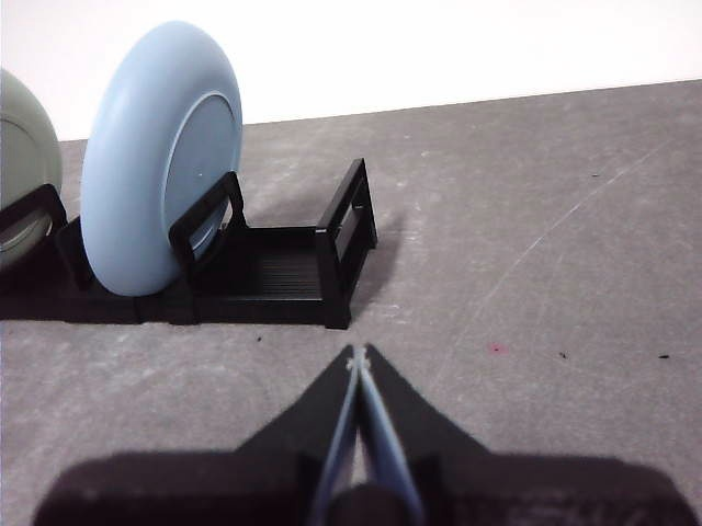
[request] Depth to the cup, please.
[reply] I can't find the cup in this picture.
[request] Give the pixel coordinates of the blue plate.
[reply] <159, 153>
[request] depth of the point at <427, 326>
[reply] About 13 inches
